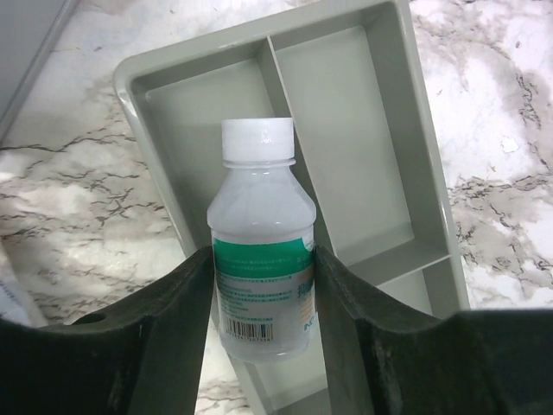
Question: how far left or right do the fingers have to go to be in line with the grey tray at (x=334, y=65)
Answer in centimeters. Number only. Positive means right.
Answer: 3.9

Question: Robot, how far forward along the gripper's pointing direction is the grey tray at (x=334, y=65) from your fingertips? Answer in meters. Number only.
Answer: 0.108

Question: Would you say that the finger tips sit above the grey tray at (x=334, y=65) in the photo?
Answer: No

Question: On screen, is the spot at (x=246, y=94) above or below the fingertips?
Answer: Above

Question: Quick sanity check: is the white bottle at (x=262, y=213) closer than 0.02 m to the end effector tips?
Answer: No

